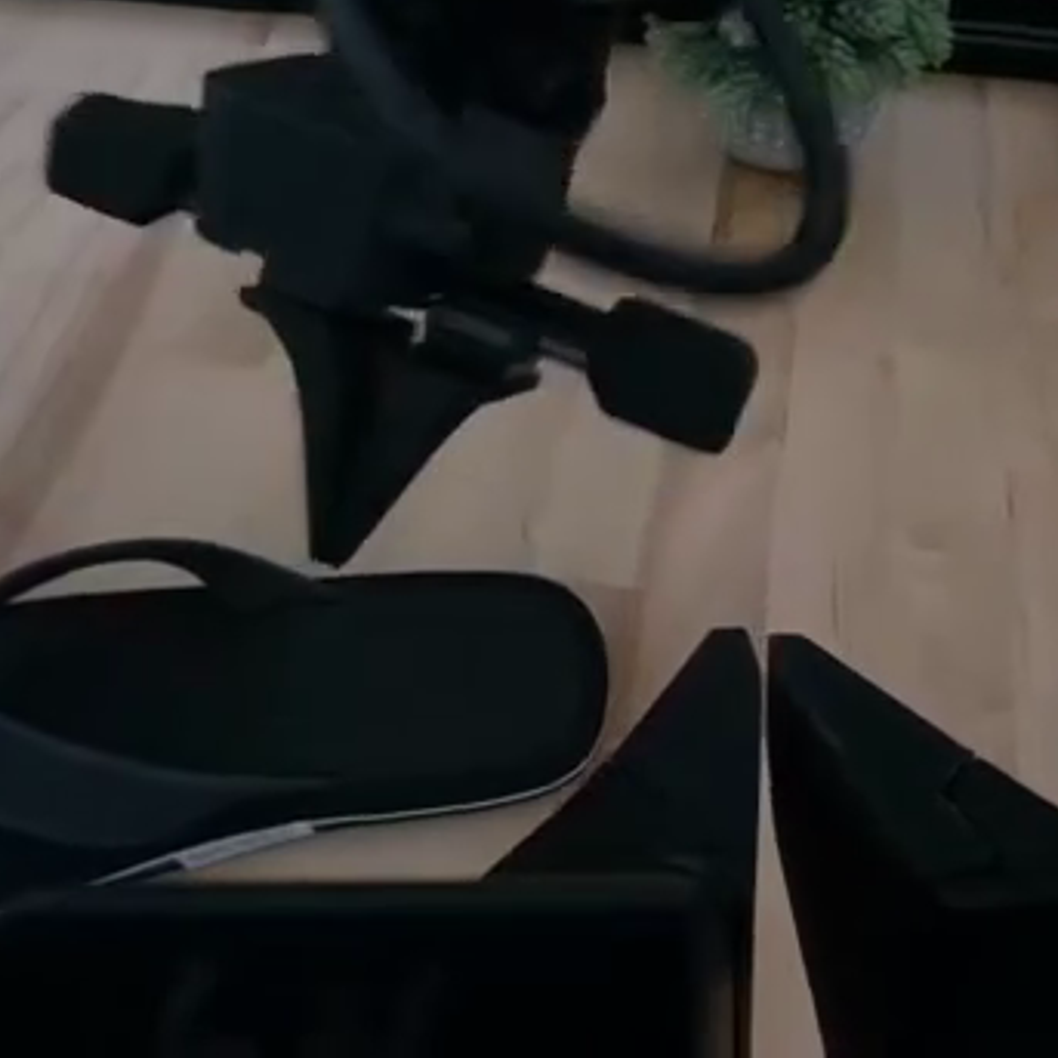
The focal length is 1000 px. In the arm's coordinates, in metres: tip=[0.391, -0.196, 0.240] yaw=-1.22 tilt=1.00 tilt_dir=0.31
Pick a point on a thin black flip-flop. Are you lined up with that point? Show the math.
Thin black flip-flop: at (81, 738)
Where the gripper would land if lowered straight down: (656, 1054)
Error right in the image ≈ -0.198 m
Error up in the image ≈ 0.093 m
Image right, in the arm's axes = (cos(yaw), sin(yaw)) = (cos(-1.22), sin(-1.22)) = (0.344, -0.939)
Image up, in the arm's axes = (-sin(yaw), cos(yaw)) = (0.939, 0.344)
Move = error right * image right + error up * image up = -0.198 * (0.344, -0.939) + 0.093 * (0.939, 0.344) = (0.019, 0.218) m
Goal = tip + move = (0.391, -0.196) + (0.019, 0.218) = (0.410, 0.022) m
Length of the move = sqrt(0.019^2 + 0.218^2) = 0.219 m
Lined up (within 0.02 m)? 0.219 >= 0.02, so no
